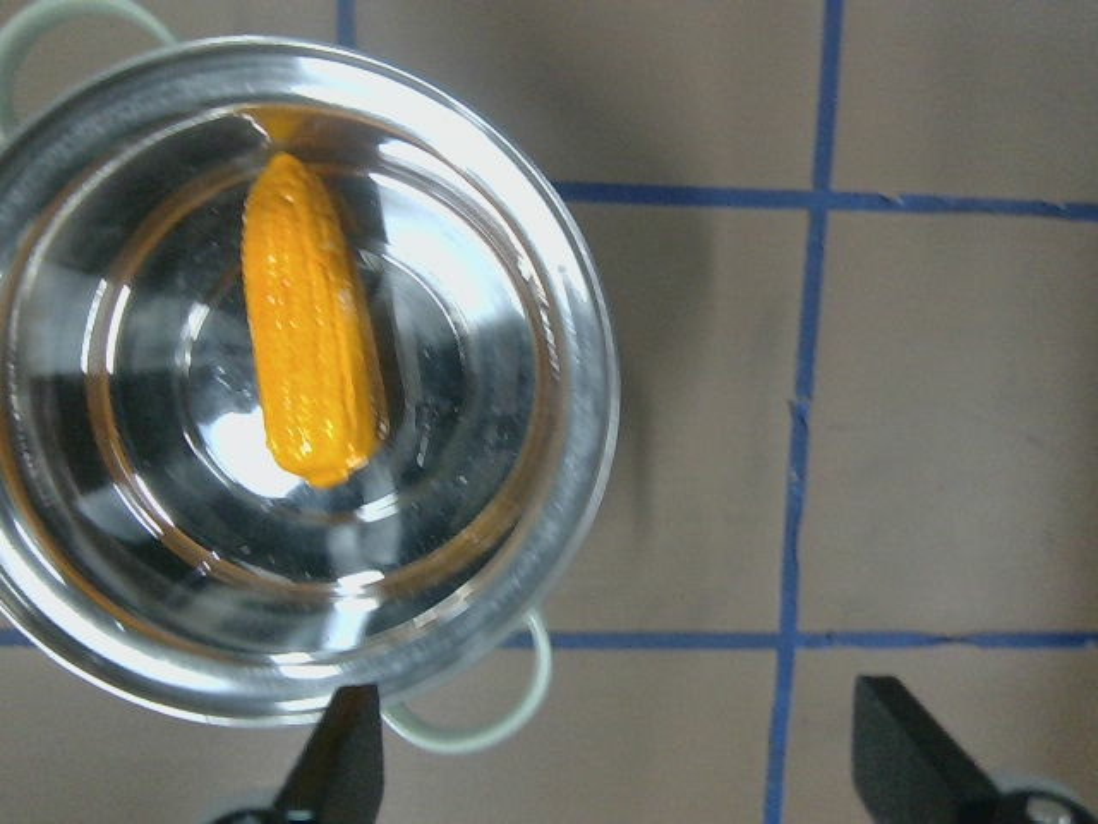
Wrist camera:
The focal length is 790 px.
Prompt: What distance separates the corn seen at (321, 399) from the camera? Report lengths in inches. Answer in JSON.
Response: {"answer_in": 12.3}

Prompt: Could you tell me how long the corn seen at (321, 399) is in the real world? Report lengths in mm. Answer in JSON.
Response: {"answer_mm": 135}

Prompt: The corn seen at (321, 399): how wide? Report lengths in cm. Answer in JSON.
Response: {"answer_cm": 4.5}

